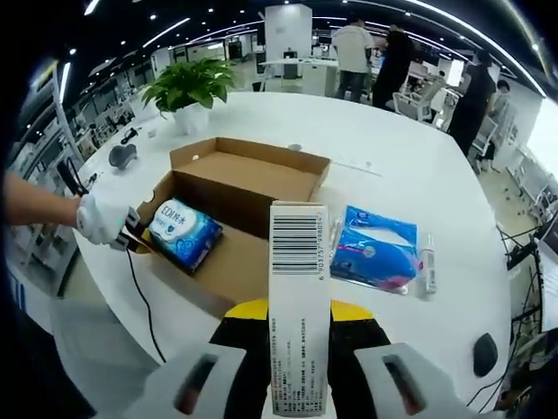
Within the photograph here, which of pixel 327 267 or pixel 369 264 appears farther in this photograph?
pixel 369 264

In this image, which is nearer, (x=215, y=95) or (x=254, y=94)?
(x=215, y=95)

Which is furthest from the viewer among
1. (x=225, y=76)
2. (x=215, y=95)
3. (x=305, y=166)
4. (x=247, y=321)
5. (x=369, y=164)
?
(x=215, y=95)

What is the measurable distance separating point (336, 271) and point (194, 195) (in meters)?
0.301

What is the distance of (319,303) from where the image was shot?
0.074m

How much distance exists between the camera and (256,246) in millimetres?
323

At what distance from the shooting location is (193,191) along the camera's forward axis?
0.355 meters

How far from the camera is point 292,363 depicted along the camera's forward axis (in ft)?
0.211

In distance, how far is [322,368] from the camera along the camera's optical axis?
62mm

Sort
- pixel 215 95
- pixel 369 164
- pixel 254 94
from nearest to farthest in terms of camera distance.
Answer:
pixel 369 164 → pixel 215 95 → pixel 254 94

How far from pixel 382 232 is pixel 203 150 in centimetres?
41.7

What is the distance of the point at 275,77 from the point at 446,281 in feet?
16.896

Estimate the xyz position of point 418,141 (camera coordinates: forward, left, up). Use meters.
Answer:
(0.561, -0.535, 0.273)

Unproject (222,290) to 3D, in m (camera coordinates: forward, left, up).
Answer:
(0.274, 0.092, -0.128)

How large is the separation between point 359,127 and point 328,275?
688 millimetres

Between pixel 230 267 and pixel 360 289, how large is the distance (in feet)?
0.701

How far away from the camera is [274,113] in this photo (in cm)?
71.6

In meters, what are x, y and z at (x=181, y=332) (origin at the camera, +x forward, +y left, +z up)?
(0.227, 0.162, -0.194)

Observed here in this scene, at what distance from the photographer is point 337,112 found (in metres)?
0.713

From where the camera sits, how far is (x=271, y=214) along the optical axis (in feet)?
0.289

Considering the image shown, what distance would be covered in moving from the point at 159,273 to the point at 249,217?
0.211 meters

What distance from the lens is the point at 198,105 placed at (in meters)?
0.594

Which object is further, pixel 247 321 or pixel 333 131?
pixel 333 131
